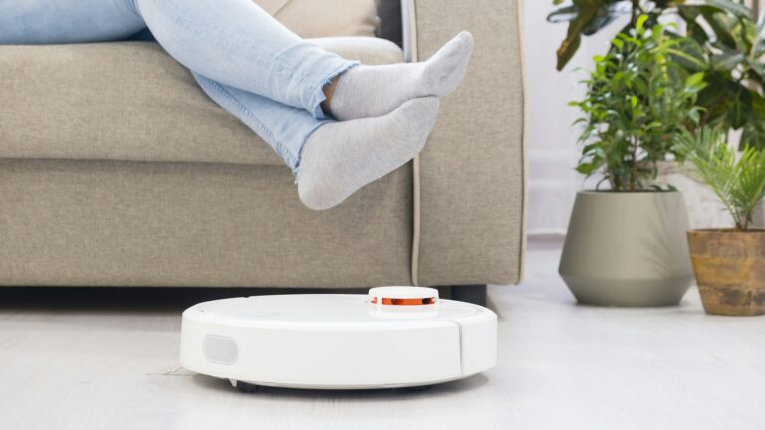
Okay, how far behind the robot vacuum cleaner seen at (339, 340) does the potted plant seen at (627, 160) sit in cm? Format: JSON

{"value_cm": 86}

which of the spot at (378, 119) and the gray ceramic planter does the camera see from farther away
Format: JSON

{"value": "gray ceramic planter"}

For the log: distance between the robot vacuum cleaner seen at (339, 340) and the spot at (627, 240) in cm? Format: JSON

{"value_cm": 91}

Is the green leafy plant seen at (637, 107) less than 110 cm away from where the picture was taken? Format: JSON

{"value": false}

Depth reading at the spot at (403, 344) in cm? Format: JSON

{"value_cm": 182}

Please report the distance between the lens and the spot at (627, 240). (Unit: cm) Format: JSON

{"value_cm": 257}

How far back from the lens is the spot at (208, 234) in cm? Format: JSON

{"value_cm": 240}

